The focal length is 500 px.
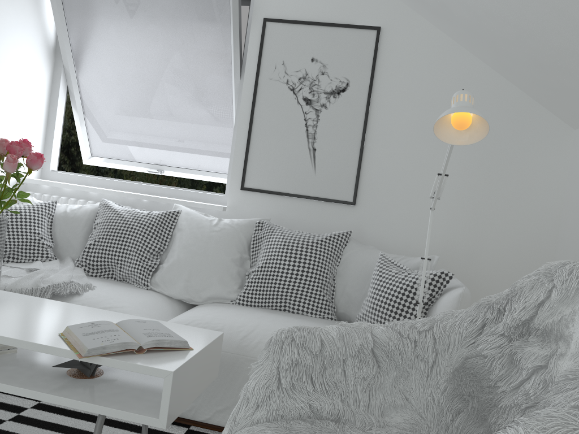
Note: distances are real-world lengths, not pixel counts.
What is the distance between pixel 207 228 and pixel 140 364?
139 cm

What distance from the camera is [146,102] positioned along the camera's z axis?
11.7ft

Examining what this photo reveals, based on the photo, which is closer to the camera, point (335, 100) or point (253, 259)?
point (253, 259)

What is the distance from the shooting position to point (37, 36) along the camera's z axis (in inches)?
131

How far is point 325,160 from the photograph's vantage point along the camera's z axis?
120 inches

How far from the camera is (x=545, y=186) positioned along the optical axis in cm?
284

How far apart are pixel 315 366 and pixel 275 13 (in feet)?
8.03

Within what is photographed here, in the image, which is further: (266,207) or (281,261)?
(266,207)

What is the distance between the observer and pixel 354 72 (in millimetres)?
3008

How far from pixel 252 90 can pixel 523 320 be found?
2310mm

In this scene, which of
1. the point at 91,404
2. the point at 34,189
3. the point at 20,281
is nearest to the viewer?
the point at 91,404

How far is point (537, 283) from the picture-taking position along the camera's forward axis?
1267 millimetres

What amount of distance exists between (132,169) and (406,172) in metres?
2.09

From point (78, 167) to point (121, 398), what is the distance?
7.40 metres

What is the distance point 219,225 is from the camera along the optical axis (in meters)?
2.73

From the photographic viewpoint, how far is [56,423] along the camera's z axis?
2005 mm

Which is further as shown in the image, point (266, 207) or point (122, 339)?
point (266, 207)

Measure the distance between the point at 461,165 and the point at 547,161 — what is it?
1.52 ft

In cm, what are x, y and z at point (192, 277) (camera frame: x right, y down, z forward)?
(-50, 31, 257)

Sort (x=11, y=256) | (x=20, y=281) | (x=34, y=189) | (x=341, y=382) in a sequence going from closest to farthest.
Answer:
(x=341, y=382) < (x=20, y=281) < (x=11, y=256) < (x=34, y=189)

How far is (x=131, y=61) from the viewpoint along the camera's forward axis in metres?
3.42

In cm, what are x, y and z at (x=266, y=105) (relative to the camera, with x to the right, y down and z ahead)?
(-15, -69, 311)

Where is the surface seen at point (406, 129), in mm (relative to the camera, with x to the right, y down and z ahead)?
(694, -520, 2966)
